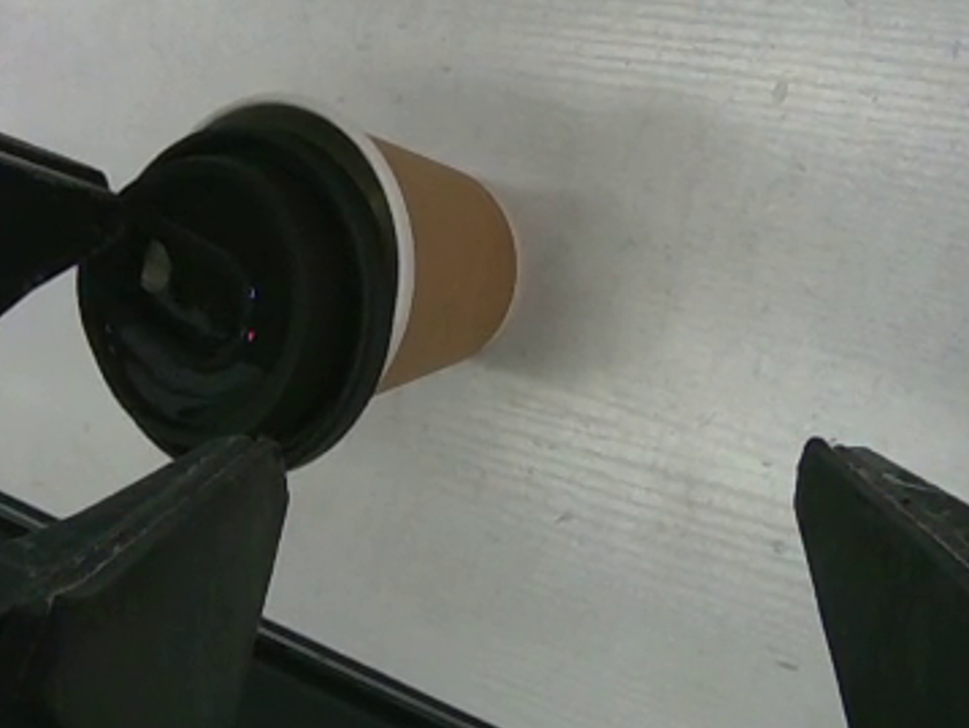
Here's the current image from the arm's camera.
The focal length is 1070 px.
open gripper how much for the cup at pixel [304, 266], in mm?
About 106mm
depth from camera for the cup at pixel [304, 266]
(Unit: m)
About 0.243m
